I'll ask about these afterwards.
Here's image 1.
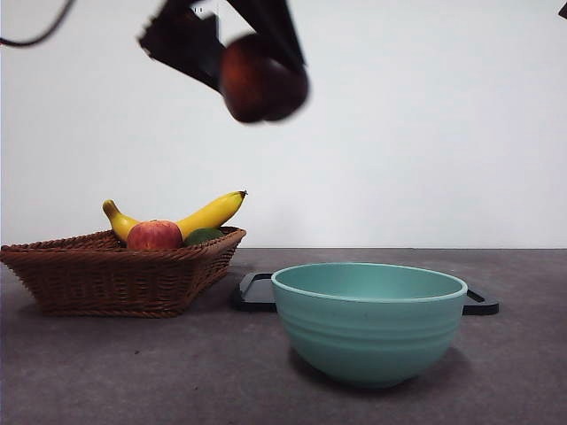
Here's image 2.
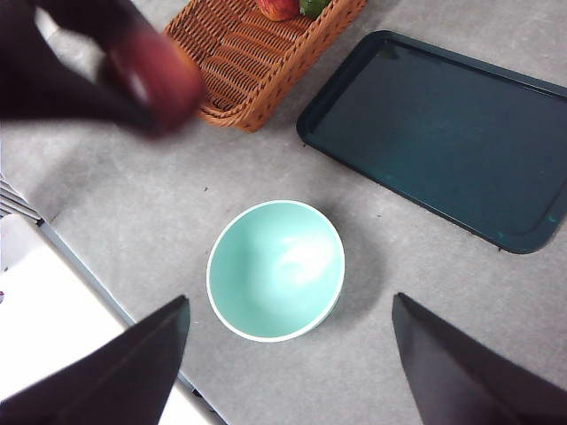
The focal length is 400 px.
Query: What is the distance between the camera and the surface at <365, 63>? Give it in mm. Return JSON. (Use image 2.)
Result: {"estimate_mm": 455}
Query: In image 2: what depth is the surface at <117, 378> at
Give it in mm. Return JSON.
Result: {"estimate_mm": 81}
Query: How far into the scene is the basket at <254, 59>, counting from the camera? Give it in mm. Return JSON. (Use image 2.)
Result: {"estimate_mm": 506}
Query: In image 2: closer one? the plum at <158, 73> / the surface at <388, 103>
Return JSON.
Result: {"estimate": "plum at <158, 73>"}
